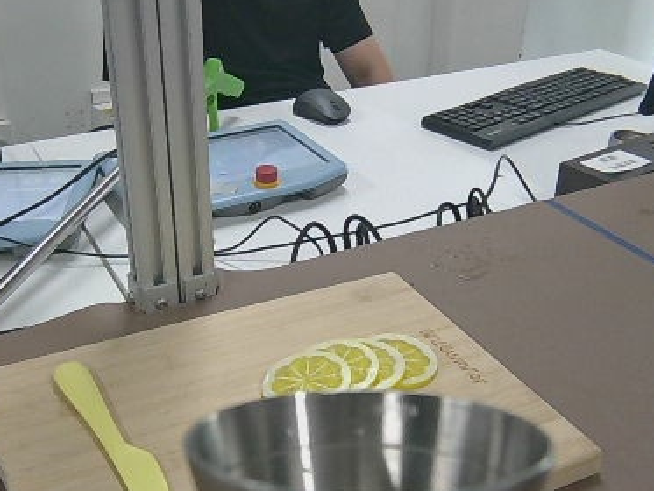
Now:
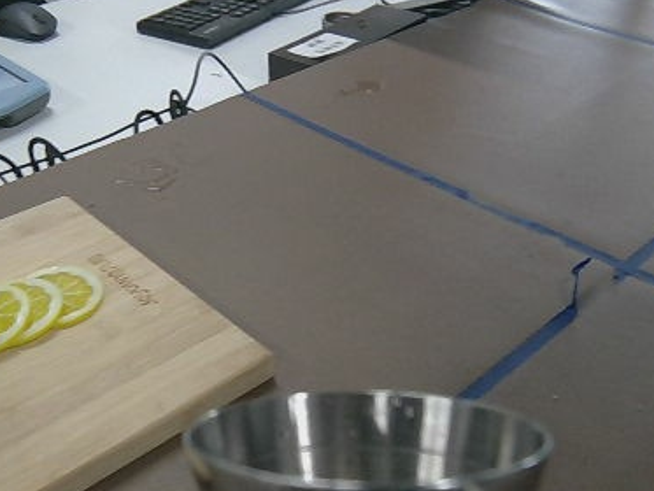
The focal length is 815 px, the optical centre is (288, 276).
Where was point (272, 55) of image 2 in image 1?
[564, 165]
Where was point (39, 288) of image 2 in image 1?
[384, 350]
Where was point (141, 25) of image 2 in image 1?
[425, 120]
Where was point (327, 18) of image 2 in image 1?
[616, 135]
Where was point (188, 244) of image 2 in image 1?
[505, 333]
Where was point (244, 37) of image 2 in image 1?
[525, 143]
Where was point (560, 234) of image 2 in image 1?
out of view
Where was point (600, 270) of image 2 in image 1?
out of view
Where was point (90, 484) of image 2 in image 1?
out of view
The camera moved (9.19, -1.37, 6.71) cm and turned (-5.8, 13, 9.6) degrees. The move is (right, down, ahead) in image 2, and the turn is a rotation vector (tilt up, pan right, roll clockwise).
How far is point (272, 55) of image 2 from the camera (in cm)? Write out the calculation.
Same point in image 1: (564, 165)
Lens distortion: small
Without the rotation = (564, 165) rotated by (5.8, -13, -9.6) degrees = (346, 58)
Shift in x = 346 - 272 = 74 px
Pixels from centre = 346 - 288 = 58 px
Depth = (focal length * move right - pixels from centre * move ahead) / shift = (815 * 9.19 - 58 * 6.71) / 74 = (7489.85 - 389.18) / 74 = 7100.67 / 74 = 96.0 cm
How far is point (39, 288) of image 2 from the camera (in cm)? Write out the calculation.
Same point in image 1: (384, 350)
Lens distortion: small
Without the rotation = (384, 350) rotated by (5.8, -13, -9.6) degrees = (203, 266)
Shift in x = 203 - 39 = 164 px
Pixels from centre = 203 - 288 = -85 px
Depth = (focal length * move right - pixels from centre * move ahead) / shift = (815 * 9.19 - (-85) * 6.71) / 164 = (7489.85 - (-570.35)) / 164 = 8060.2 / 164 = 49.1 cm
